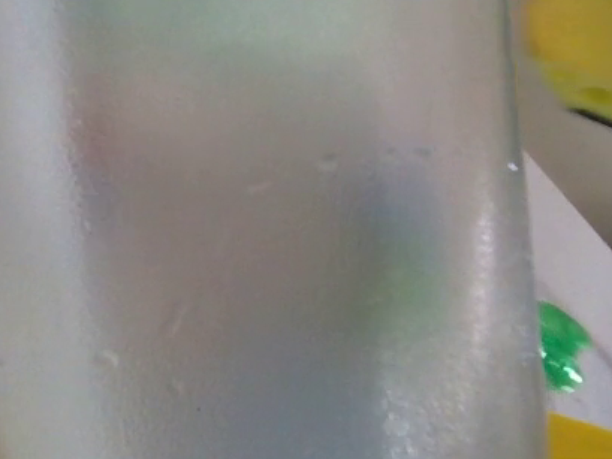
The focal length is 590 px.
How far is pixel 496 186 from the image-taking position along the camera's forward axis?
6.1 cm

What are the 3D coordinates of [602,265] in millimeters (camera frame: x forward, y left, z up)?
(564, -278, -33)

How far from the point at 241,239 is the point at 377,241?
0.51 inches

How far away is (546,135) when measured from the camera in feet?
2.058

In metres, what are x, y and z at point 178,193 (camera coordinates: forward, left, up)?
(0.054, 0.012, 0.003)

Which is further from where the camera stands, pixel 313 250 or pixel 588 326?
pixel 588 326

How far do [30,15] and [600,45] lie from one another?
13.6cm

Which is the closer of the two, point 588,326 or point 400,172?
point 400,172

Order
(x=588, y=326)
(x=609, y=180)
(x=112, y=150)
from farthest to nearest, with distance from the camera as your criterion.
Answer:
(x=609, y=180)
(x=588, y=326)
(x=112, y=150)

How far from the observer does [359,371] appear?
56mm

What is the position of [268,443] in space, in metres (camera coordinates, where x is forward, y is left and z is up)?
(0.054, 0.003, -0.019)

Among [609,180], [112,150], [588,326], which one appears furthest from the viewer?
[609,180]

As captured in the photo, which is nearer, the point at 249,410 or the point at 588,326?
the point at 249,410

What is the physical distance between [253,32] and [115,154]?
0.057 feet

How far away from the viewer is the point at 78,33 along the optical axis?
53 millimetres

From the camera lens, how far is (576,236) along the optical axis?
1.843ft

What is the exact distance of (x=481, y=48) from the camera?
0.060 metres

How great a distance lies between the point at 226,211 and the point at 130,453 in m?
0.023

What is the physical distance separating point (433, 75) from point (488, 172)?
0.038 feet

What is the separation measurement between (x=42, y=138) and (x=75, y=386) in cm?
2.3

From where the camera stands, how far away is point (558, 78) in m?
0.149

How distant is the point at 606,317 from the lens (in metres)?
0.526

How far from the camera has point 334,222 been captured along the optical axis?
0.056 m
